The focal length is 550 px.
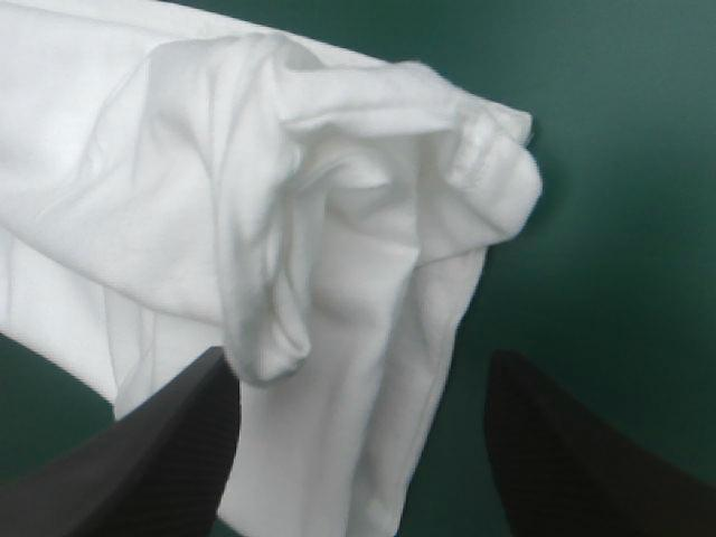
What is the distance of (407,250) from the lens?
0.464ft

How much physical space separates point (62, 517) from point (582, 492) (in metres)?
0.07

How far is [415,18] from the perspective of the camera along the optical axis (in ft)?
0.49

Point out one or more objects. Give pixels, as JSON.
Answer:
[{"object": "T-shirt", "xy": [281, 168]}]

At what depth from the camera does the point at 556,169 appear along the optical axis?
5.34 inches

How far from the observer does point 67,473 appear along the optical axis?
0.07 meters

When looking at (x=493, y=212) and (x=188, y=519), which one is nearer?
(x=188, y=519)

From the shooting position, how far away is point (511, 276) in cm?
14.2

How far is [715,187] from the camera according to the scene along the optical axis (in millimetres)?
121

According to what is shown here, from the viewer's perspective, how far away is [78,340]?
20.6cm

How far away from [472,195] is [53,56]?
6.40 inches

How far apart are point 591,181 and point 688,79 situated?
0.03 m

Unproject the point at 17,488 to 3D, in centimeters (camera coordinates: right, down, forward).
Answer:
(-4.2, 3.0, 6.8)

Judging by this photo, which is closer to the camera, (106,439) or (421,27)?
(106,439)

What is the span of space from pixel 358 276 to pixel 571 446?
73 millimetres

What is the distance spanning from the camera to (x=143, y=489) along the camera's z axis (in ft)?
0.24

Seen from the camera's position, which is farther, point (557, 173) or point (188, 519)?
point (557, 173)

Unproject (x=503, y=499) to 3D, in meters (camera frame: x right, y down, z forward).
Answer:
(0.029, 0.051, 0.110)
